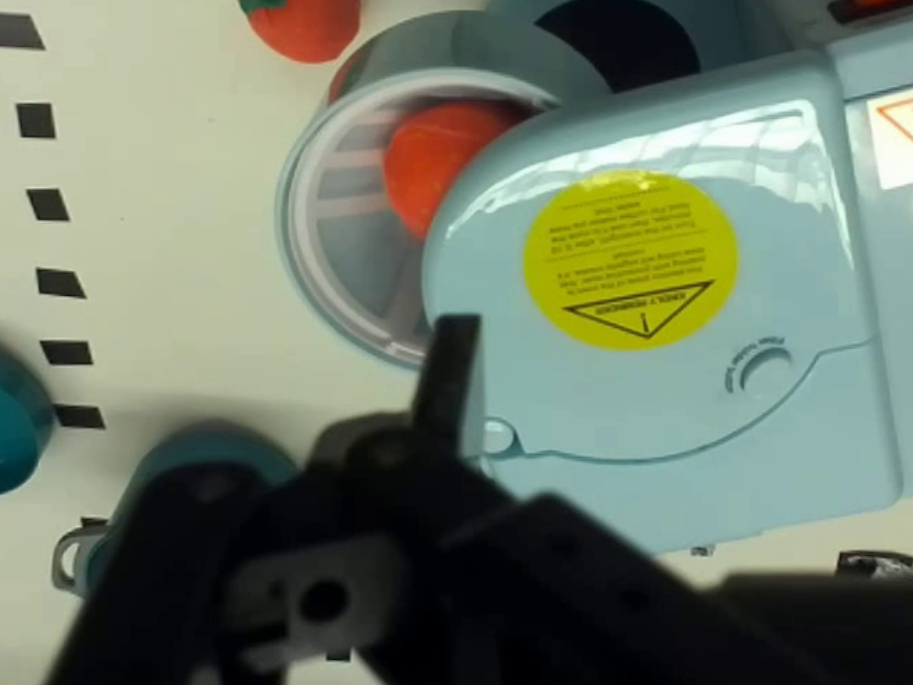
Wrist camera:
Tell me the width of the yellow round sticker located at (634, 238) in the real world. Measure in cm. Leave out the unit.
6.4

